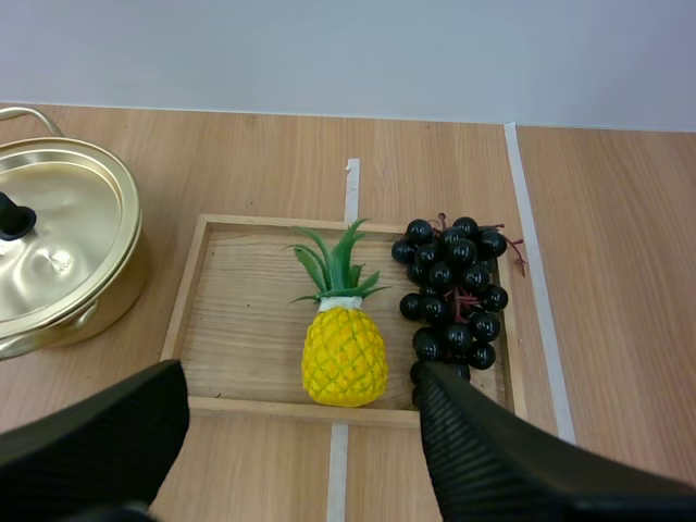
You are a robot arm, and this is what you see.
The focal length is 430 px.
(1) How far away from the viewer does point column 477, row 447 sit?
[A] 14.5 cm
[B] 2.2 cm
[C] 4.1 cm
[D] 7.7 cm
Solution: D
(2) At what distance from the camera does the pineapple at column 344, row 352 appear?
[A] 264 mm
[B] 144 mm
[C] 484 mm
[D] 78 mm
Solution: A
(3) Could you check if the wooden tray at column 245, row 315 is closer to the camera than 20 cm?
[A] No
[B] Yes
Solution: A
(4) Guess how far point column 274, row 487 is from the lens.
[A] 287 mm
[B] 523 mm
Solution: A
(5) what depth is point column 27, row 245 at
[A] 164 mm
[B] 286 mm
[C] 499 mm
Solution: B
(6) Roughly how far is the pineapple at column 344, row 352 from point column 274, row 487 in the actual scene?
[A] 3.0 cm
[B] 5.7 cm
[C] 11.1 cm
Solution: C
